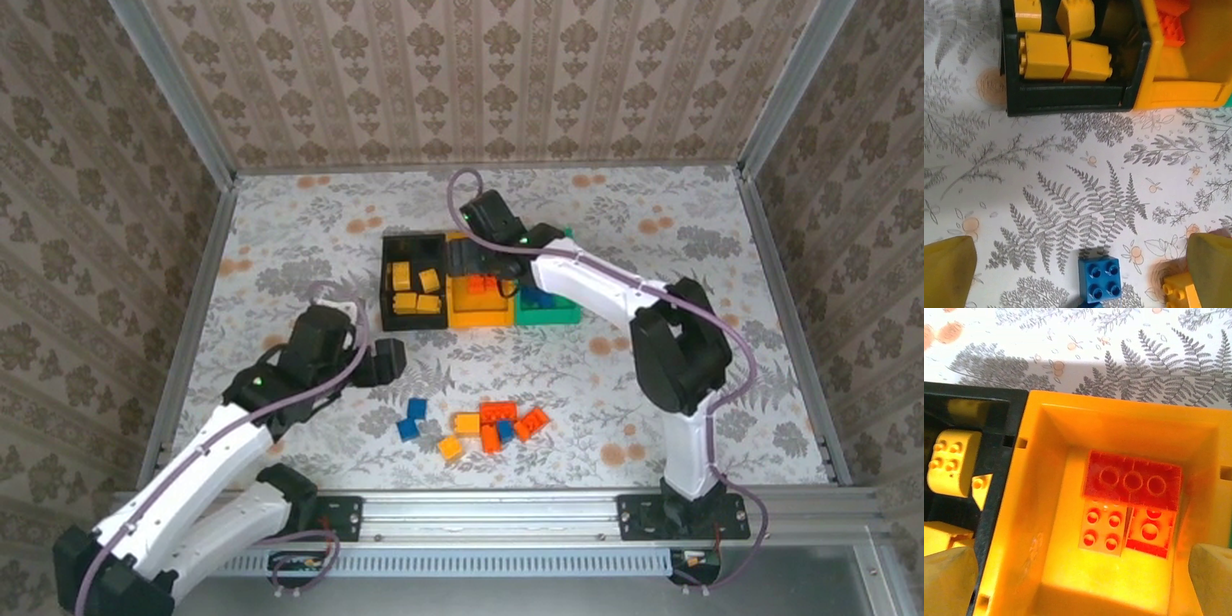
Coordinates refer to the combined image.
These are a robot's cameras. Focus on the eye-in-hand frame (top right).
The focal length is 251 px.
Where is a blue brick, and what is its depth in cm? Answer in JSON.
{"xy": [1099, 279], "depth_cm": 20.9}
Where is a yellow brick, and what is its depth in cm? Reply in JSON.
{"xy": [1176, 291], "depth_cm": 22.5}
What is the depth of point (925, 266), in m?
0.069
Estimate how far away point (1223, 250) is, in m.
0.075
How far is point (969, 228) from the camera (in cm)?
20.5
